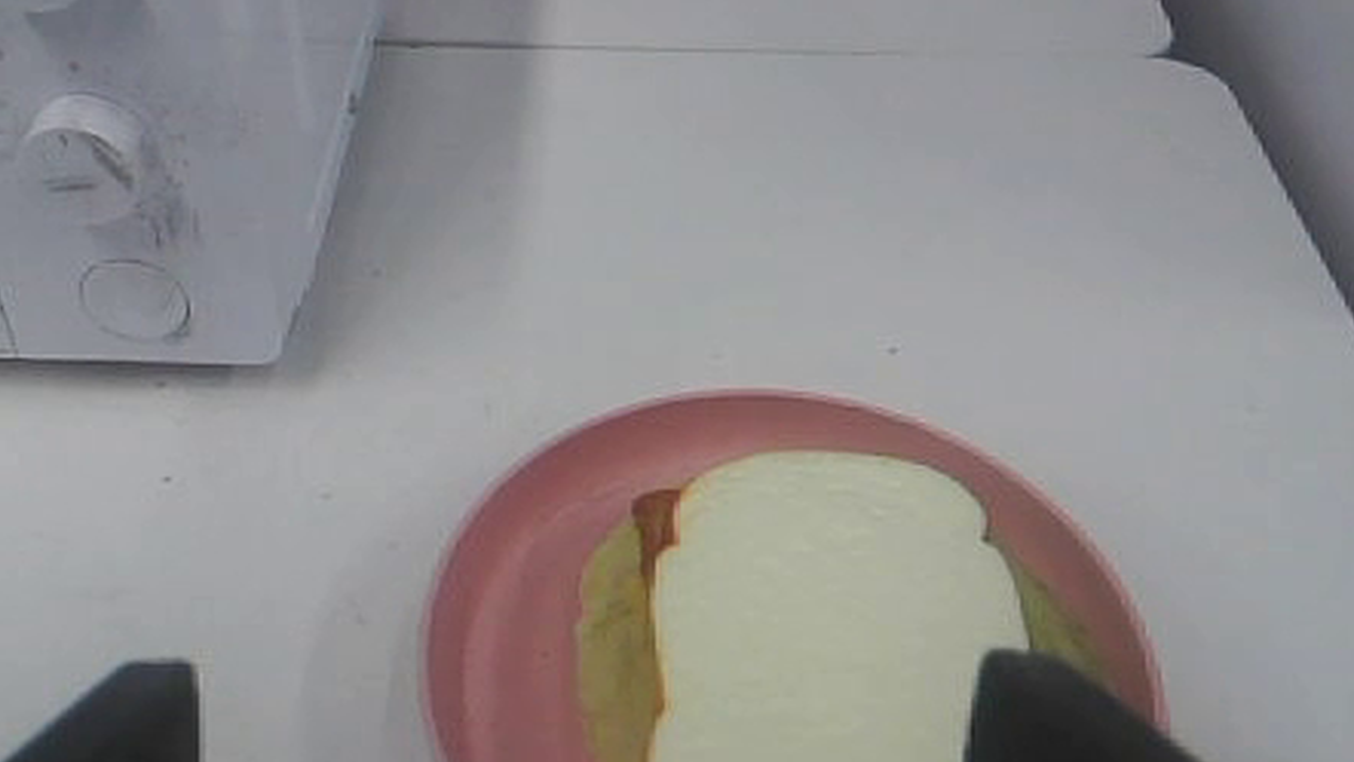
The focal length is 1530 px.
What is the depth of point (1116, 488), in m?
0.523
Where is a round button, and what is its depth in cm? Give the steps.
Location: (136, 298)
Edges: (84, 301), (188, 301)
Apparent span = 188 − 84 = 104 px
Actual span ≈ 3.5 cm
Depth = focal length × actual span / apparent span = 1530 × 3.5 / 104 = 51.5 cm
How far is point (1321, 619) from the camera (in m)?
0.482
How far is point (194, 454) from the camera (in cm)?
53.0
